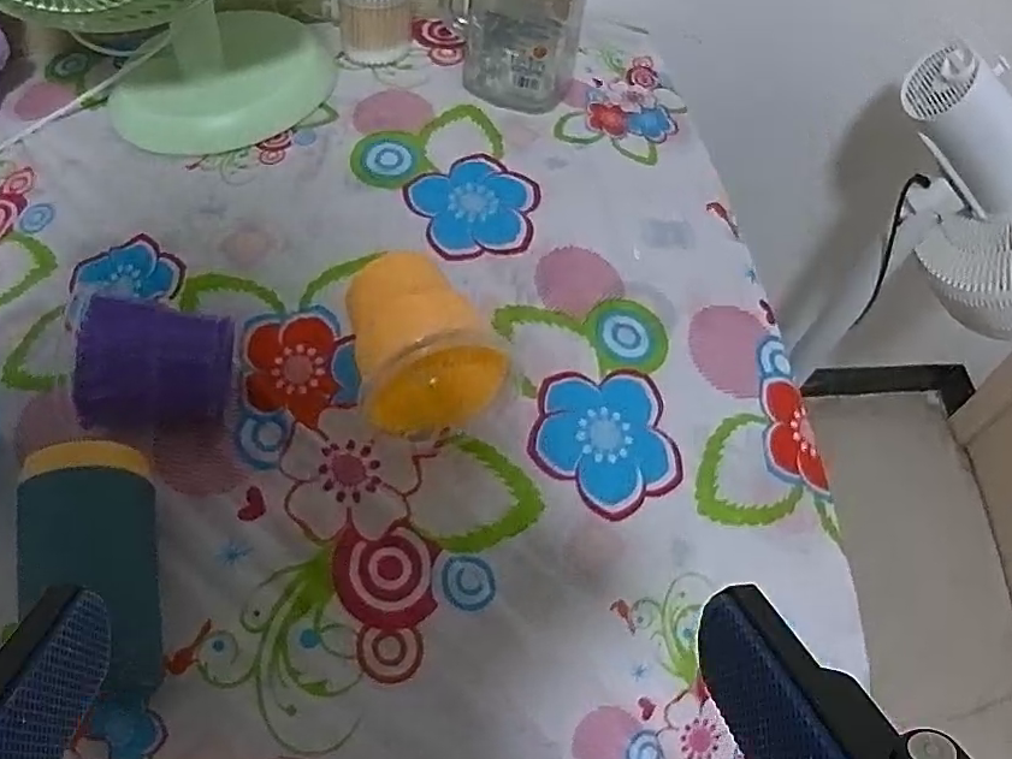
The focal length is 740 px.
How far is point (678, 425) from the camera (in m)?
0.376
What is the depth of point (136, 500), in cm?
31.1
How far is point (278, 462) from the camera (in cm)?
36.6
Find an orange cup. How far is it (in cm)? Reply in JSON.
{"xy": [431, 361], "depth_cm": 33.1}
